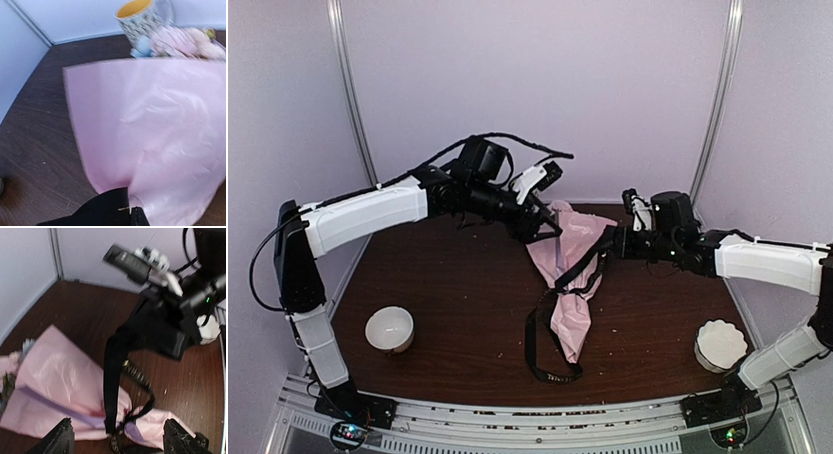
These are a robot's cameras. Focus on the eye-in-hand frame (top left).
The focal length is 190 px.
The paper located at (170, 129): how far in front of the fingers, along the direction the hand points? Use cm. Digits only.
12.1
The flowers located at (188, 40): how far in front of the fingers, along the direction the hand points? Use cm. Digits only.
21.6
The patterned mug located at (141, 15): how far in front of the fingers, along the direction the hand points? Use cm. Digits only.
31.4
how much do we translate the arm in the plane at right angles to the fingers to target the patterned mug located at (141, 15)
Use cm. Digits only. Count right and down as positive.
2.5, -11.8
Identify whether the flowers located at (188, 40) is left or right of the gripper in the image.
right
Left of the end effector or right of it, where's the paper located at (170, 129)?
right
